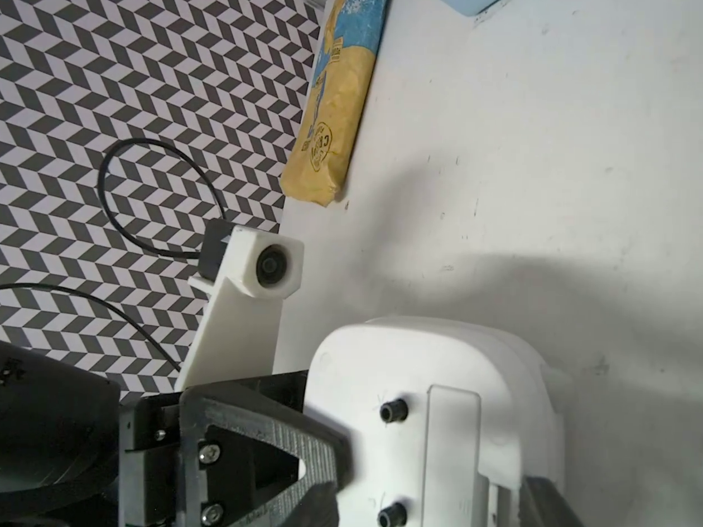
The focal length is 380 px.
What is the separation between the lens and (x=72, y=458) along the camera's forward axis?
18.4cm

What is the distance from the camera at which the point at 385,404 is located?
10.6 cm

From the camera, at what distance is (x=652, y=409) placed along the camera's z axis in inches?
3.52

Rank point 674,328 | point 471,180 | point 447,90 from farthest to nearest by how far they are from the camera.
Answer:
point 447,90, point 471,180, point 674,328

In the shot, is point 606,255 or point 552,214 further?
point 552,214

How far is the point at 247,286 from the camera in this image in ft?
0.582

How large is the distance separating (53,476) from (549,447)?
207mm

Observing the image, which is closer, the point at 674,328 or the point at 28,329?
the point at 674,328

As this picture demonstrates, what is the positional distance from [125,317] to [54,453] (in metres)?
0.447

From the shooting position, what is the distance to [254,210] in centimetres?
66.7

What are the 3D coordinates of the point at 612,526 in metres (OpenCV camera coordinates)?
(0.073, 0.069, 0.093)

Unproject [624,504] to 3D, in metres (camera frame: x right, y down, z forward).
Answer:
(0.075, 0.062, 0.091)

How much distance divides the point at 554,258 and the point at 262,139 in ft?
2.023

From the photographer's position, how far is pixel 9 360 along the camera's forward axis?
0.179 m

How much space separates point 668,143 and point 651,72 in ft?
0.083

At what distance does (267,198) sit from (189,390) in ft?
1.803

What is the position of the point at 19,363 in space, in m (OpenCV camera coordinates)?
(-0.140, 0.041, 0.181)

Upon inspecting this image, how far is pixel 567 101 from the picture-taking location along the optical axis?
5.39 inches

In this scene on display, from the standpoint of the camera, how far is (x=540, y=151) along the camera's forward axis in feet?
0.472

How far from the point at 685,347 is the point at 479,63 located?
16.7 cm

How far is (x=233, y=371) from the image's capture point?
192 mm

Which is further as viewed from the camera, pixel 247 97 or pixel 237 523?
pixel 247 97

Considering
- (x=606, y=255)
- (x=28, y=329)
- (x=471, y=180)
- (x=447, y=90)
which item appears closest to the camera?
(x=606, y=255)
